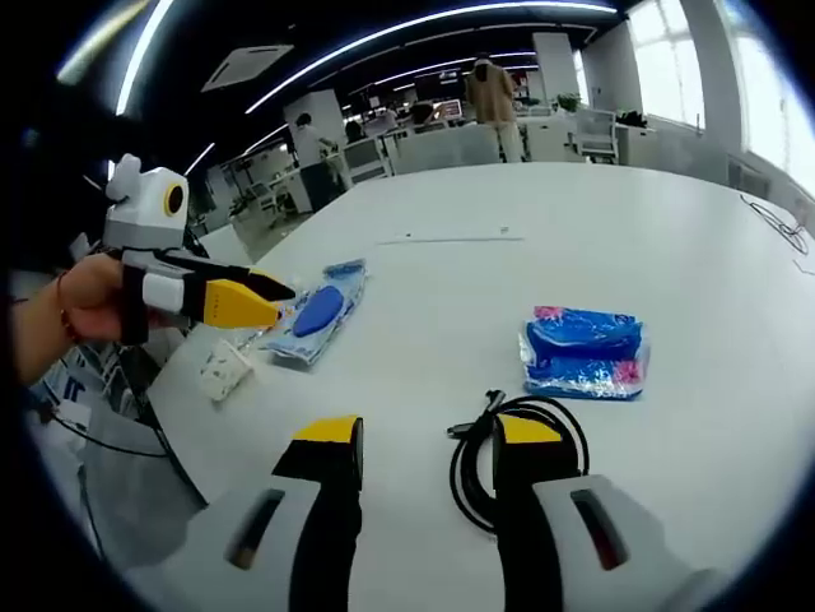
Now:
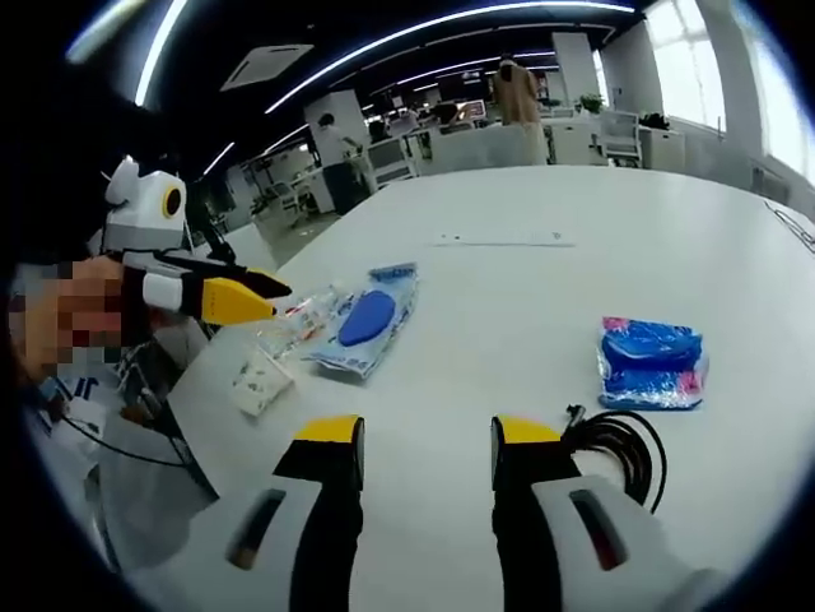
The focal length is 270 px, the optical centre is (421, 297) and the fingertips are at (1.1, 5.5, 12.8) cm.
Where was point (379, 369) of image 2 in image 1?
[324, 356]
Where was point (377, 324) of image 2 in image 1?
[326, 316]
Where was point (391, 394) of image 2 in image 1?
[336, 381]
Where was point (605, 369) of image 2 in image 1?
[529, 356]
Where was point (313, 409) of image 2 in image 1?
[268, 394]
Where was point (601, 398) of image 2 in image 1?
[526, 385]
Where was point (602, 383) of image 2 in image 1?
[526, 369]
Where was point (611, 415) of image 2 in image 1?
[528, 400]
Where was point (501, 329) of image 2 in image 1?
[435, 319]
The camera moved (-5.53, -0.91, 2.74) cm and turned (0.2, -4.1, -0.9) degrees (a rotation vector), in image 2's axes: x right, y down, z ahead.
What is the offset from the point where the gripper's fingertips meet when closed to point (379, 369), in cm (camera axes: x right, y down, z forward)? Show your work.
Match in image 1: (324, 356)
Lens distortion: too large to triangulate
Depth by eye ≈ 32.4 cm
Right of the camera ≈ -5.2 cm
Down from the camera ≈ 8.8 cm
From the fingertips = (right, down, depth) - fingertips = (-5.2, 8.8, 32.4) - (1.1, 5.5, 12.8) = (-6.3, 3.3, 19.6) cm
Between the fingers? no
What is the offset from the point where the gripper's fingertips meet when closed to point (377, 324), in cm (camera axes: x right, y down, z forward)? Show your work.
Match in image 1: (326, 316)
Lens distortion: too large to triangulate
Depth by eye ≈ 37.5 cm
Right of the camera = (x - centre x) × depth / focal length = (377 - 421) × 37.5 / 270 = -6.1 cm
Down from the camera = (y - centre y) × depth / focal length = (324 - 297) × 37.5 / 270 = 3.8 cm
From the fingertips = (right, down, depth) - fingertips = (-6.1, 3.8, 37.5) - (1.1, 5.5, 12.8) = (-7.2, -1.7, 24.7) cm
Between the fingers? no
